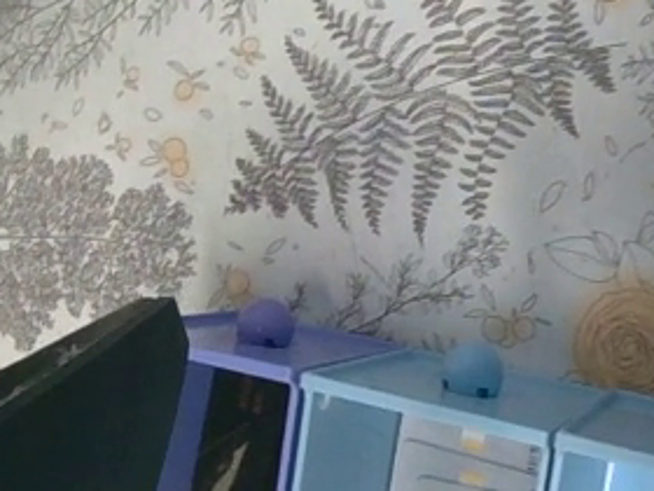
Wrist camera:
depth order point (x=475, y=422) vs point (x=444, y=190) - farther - Point (x=444, y=190)
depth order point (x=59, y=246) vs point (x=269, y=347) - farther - Point (x=59, y=246)
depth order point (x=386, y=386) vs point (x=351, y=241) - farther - Point (x=351, y=241)
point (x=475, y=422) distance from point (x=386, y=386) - 3 cm
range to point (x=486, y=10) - 35 cm
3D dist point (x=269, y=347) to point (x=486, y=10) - 14 cm
